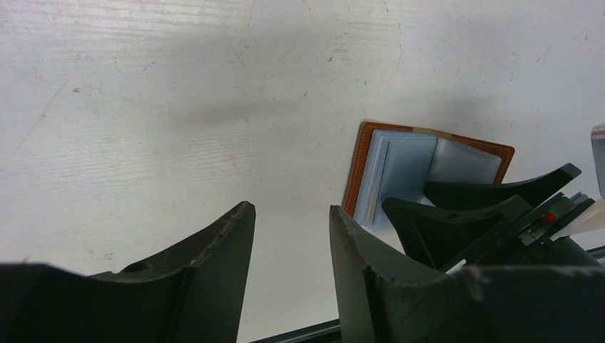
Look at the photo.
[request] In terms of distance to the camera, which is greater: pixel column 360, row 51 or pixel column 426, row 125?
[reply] Pixel column 426, row 125, I'd say.
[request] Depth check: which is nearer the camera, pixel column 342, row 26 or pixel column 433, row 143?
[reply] That's pixel column 342, row 26.
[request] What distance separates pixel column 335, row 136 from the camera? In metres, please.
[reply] I'd say 0.275 metres.
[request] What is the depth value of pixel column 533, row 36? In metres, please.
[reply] Maybe 0.304 metres.
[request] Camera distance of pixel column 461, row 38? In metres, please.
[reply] Close to 0.279 metres.
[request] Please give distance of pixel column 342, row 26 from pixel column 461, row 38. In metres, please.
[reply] Estimated: 0.120 metres.
